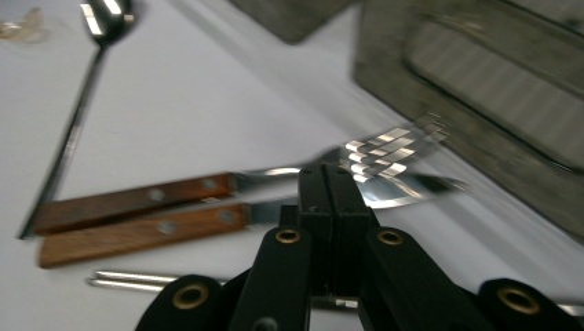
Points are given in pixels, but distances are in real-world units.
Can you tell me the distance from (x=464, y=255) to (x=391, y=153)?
2.27 inches

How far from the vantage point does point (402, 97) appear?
15.6 cm

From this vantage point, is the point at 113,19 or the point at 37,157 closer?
the point at 37,157

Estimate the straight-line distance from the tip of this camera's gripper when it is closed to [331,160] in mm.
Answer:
47

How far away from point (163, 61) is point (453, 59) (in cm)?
17.2

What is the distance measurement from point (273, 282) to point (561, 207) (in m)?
0.14

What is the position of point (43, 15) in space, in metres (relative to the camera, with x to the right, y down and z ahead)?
(-0.192, -0.116, 0.231)

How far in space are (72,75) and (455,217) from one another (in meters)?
0.25

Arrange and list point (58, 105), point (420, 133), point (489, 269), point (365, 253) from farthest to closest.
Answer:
1. point (58, 105)
2. point (420, 133)
3. point (489, 269)
4. point (365, 253)

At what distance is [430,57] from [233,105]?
0.351 feet

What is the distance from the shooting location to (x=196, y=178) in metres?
0.15

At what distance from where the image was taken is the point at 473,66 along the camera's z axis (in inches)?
4.56

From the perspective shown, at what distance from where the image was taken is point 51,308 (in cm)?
13.5

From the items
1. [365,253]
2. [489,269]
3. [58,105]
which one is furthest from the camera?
[58,105]

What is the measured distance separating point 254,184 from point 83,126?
115 mm

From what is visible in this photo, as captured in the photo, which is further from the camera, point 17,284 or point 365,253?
point 17,284

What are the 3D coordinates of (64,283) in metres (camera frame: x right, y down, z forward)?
(-0.107, 0.055, 0.139)

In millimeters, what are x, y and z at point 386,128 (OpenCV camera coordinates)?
(52, -20, 164)

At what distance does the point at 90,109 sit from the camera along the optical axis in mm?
185

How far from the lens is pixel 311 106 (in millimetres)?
174

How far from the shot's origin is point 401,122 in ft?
0.54

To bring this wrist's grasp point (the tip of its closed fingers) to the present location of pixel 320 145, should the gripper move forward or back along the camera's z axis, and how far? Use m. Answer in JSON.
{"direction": "forward", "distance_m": 0.050}

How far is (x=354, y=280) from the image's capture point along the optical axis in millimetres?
75

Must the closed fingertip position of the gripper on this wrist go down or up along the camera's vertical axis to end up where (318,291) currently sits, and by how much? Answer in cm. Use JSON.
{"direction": "down", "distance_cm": 2.6}

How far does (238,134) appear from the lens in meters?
0.17

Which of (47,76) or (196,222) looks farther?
(47,76)

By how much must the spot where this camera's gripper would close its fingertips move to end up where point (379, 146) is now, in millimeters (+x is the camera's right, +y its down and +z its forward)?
(37, -16, 45)
